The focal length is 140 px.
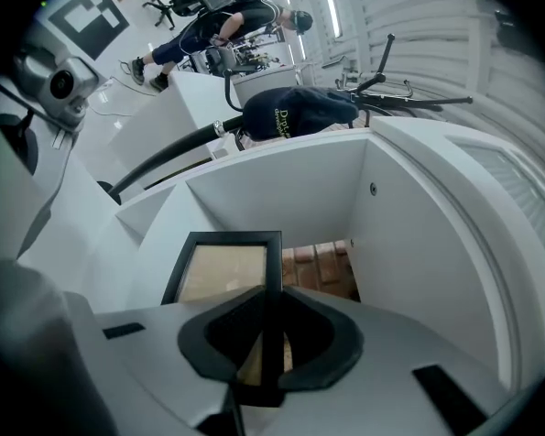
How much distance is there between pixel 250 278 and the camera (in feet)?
0.420

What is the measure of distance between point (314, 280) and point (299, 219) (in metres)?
0.192

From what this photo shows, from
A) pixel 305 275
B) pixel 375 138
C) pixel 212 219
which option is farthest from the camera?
pixel 305 275

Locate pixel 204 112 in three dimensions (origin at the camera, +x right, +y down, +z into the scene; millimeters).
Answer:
(-404, -626, 660)

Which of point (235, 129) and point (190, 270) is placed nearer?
point (190, 270)

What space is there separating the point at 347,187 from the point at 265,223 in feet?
0.464

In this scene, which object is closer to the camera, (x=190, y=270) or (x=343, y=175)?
(x=190, y=270)

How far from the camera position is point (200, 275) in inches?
5.25

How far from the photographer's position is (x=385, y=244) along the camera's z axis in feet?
0.413

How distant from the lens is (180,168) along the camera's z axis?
793 millimetres

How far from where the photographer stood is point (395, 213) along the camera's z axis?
0.340 ft

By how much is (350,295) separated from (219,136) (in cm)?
54.1

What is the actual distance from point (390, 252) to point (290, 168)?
14.5 centimetres

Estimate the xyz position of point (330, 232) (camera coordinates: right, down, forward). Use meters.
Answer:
(0.113, 0.028, 0.258)

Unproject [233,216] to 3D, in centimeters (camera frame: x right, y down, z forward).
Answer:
(-6.4, -0.2, 22.0)

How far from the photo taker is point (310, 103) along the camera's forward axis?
0.236 m

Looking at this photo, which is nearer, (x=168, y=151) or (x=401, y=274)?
(x=401, y=274)

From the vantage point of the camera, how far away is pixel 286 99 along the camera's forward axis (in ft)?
0.779

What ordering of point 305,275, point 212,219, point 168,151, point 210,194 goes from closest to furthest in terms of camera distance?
point 210,194 < point 212,219 < point 305,275 < point 168,151

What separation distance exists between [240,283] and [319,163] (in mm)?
156

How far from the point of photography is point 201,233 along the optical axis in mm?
157

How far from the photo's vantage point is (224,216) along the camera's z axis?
0.722 feet

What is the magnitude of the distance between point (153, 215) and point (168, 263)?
150 millimetres
